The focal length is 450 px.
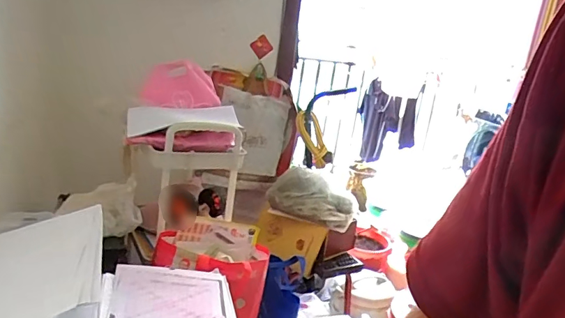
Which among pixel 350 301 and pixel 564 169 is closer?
pixel 564 169

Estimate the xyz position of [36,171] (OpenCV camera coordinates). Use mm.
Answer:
(-777, 39, 1414)

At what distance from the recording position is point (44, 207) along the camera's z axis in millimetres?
1557

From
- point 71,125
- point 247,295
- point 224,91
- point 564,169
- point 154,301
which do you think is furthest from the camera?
point 224,91

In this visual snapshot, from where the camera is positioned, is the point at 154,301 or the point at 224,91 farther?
the point at 224,91

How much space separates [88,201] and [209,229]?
308mm

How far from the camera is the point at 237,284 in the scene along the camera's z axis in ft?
3.493

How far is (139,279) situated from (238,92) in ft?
2.996

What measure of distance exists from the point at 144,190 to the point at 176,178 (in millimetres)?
107

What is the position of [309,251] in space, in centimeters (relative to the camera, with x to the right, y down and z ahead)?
(9.1, 31.3, 151.5)

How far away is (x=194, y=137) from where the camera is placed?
1.116m

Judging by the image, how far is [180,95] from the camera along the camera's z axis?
130.3 cm

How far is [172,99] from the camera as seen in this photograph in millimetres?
1309

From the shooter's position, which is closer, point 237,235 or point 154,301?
point 154,301

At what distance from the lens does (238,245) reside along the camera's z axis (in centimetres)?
121.1

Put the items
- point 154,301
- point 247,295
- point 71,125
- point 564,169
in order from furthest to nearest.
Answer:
point 71,125, point 247,295, point 154,301, point 564,169

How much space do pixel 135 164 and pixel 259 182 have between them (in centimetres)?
53.0

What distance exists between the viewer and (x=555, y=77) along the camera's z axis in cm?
21.8

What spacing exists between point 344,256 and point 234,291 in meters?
0.631

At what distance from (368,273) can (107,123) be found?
1280 mm

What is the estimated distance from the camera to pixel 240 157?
117.7cm

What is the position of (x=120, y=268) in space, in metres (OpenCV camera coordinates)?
(-0.319, 0.216, 0.880)

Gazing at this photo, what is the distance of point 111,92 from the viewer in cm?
118.9
